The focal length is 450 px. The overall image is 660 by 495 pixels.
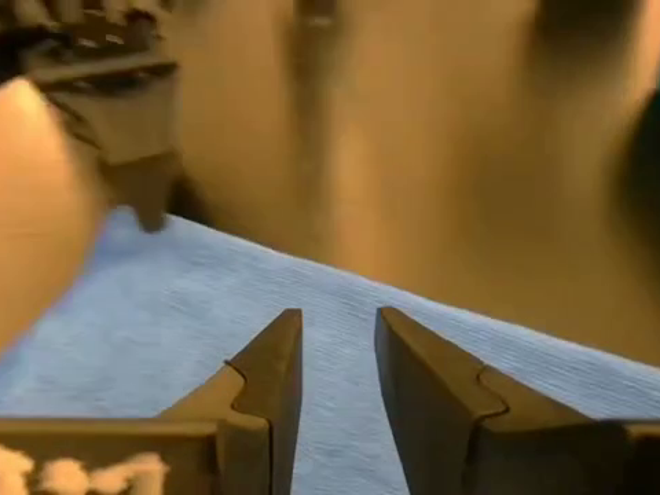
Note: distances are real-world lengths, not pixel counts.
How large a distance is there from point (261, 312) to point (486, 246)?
0.360ft

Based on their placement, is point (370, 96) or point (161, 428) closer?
point (161, 428)

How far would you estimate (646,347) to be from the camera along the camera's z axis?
179 millimetres

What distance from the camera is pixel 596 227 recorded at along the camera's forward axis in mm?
221

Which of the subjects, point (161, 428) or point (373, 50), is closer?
point (161, 428)

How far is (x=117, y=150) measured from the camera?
0.657 feet

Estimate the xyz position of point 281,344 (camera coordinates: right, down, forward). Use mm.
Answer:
(-9, 18, 82)

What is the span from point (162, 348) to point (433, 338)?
132mm

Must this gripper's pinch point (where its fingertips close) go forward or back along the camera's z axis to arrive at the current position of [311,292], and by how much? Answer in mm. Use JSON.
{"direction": "forward", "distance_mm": 95}

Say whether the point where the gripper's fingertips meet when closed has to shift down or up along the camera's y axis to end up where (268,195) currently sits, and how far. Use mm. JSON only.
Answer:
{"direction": "up", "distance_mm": 48}

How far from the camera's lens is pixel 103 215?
24.9 cm

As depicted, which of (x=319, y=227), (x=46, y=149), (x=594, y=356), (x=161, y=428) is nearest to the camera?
(x=161, y=428)

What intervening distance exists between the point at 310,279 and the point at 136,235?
0.333 ft

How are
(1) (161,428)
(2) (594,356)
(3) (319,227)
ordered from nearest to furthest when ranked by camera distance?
(1) (161,428) < (2) (594,356) < (3) (319,227)

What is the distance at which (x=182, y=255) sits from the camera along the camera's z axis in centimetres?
22.5

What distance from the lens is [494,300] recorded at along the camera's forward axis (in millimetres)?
197

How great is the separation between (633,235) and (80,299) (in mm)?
261

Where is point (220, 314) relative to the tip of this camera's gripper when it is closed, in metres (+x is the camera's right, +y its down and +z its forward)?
(-0.052, 0.011, 0.089)

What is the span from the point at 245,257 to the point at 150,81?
0.306 feet

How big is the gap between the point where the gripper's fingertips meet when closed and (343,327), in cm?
8.3

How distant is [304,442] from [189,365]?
56 mm

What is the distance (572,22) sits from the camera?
364mm

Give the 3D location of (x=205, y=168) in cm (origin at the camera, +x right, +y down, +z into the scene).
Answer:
(-7.8, -4.9, 27.2)

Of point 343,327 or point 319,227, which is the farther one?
point 319,227

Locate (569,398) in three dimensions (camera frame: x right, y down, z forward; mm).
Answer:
(86, 55, 167)

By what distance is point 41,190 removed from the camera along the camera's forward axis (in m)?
0.269

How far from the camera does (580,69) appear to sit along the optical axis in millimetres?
316
